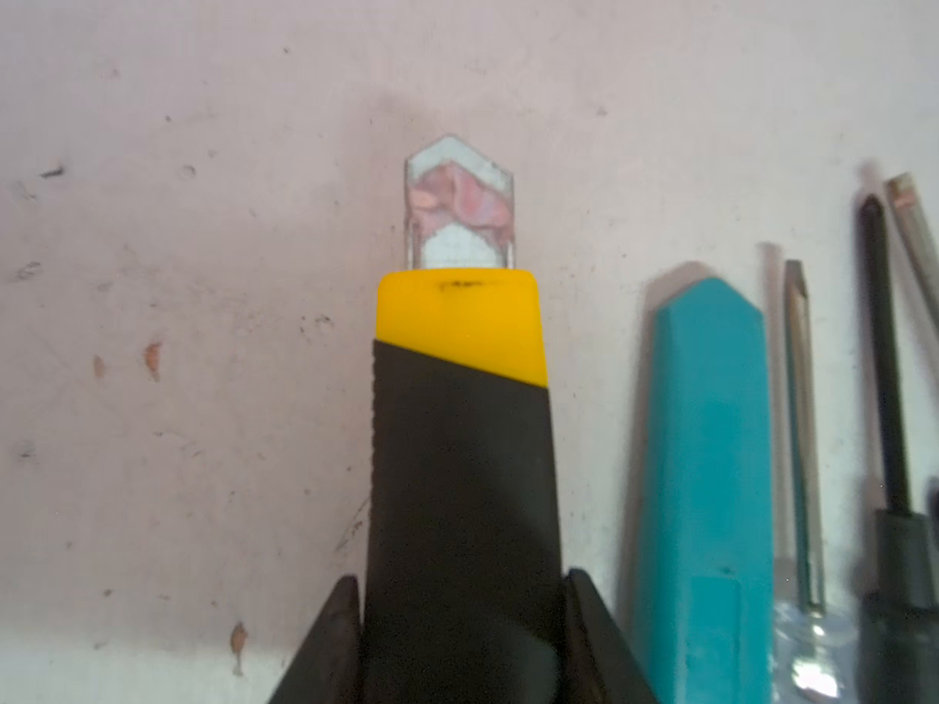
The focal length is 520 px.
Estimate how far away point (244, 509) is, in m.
0.118
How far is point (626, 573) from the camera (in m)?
0.119
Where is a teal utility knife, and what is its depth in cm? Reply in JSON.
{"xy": [704, 569], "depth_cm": 10.7}
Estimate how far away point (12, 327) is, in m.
0.119
